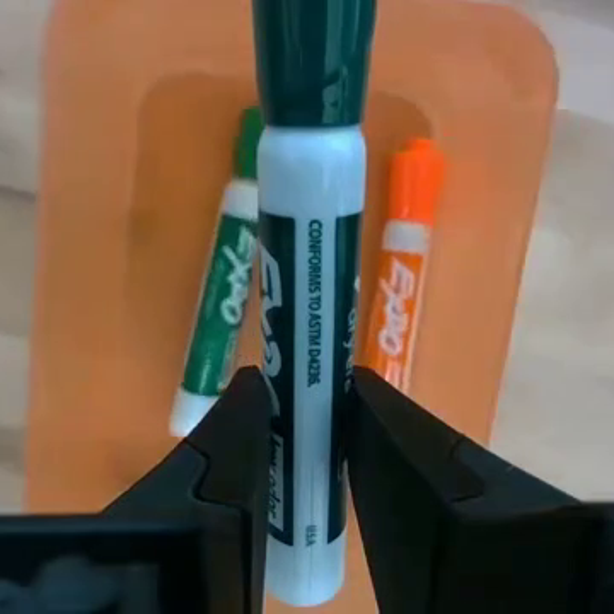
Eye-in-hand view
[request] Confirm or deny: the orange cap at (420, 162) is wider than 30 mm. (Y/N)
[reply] N
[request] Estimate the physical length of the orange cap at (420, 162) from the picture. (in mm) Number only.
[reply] 28
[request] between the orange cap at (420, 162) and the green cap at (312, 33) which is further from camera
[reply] orange cap
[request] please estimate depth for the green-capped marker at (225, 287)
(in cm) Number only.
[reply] 19.1
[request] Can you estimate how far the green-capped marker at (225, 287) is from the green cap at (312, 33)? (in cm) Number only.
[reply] 12.3
